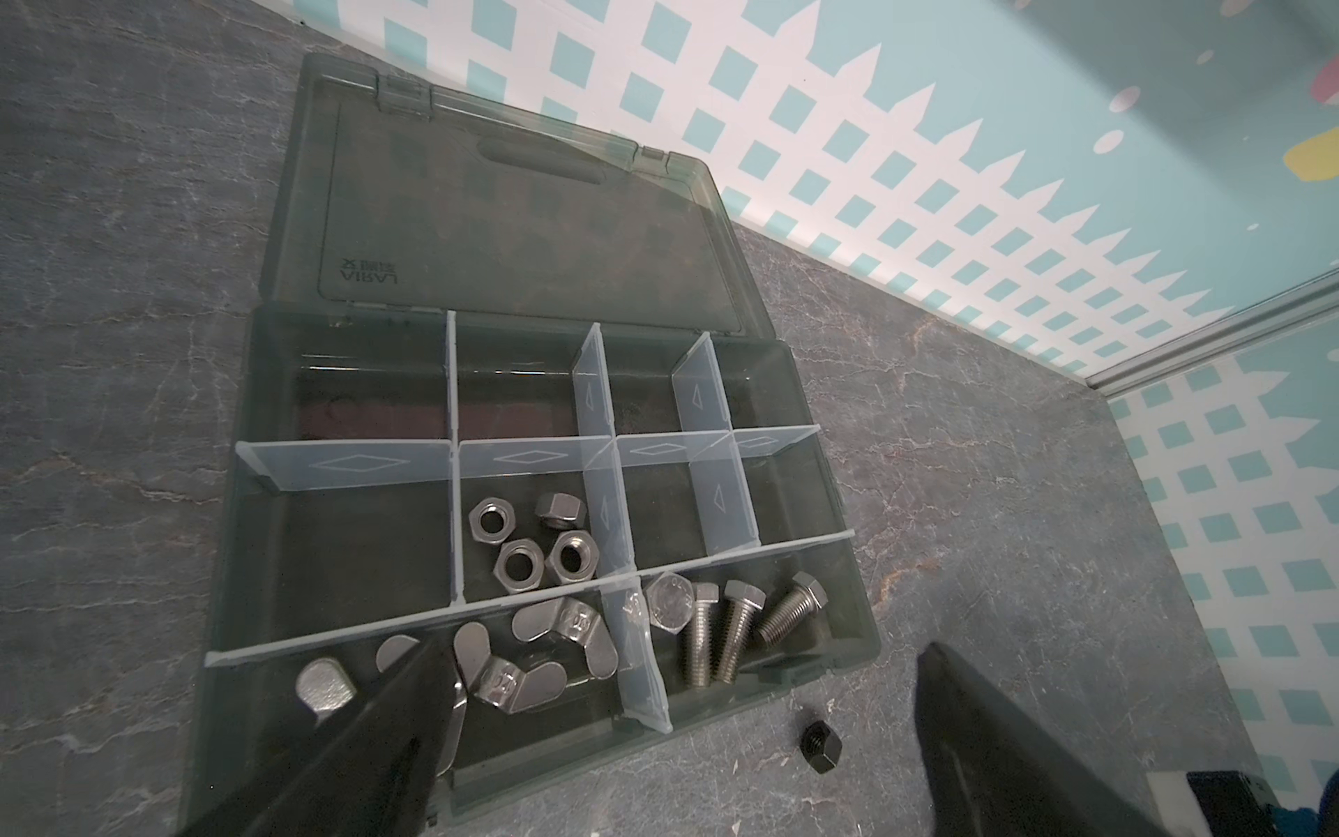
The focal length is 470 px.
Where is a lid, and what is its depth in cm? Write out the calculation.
Position in the image: (457, 201)
Endpoints: (283, 174), (740, 250)
Span in the image = sqrt((740 - 283)^2 + (250 - 174)^2) = 463 px
Real span ≈ 30.3 cm
Distance from the camera = focal length * real span / span in the image = 470 * 30.3 / 463 = 30.8 cm
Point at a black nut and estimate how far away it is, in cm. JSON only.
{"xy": [820, 745], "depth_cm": 26.6}
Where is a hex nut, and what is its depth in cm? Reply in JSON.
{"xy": [490, 507], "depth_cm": 24.1}
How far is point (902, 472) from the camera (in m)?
0.414
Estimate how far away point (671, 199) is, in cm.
41.4
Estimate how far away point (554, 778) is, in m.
0.179
